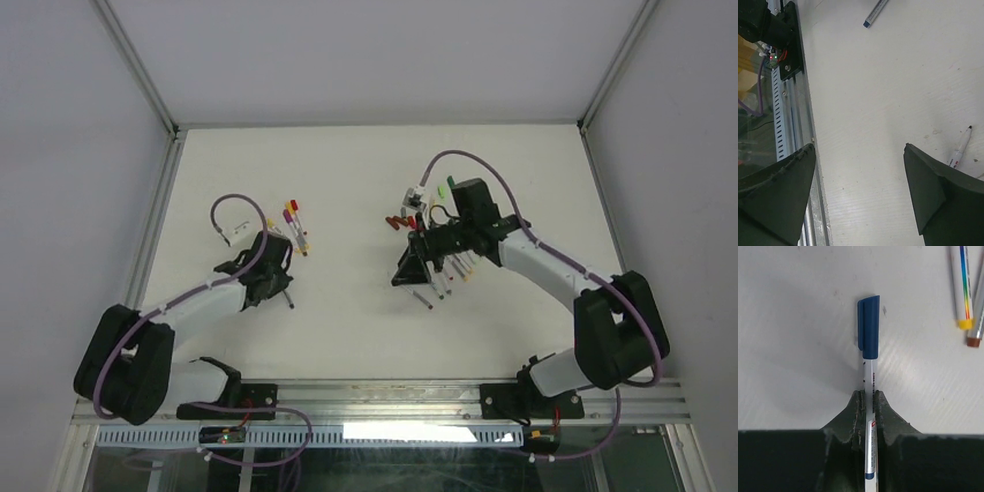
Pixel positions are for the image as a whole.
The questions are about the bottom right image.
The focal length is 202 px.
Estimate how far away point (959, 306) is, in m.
0.145
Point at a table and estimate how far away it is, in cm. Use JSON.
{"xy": [768, 323], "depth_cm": 12.7}
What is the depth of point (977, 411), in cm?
18.2
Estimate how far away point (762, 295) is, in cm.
12.2
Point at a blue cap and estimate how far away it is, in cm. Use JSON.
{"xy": [869, 327], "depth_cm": 13.1}
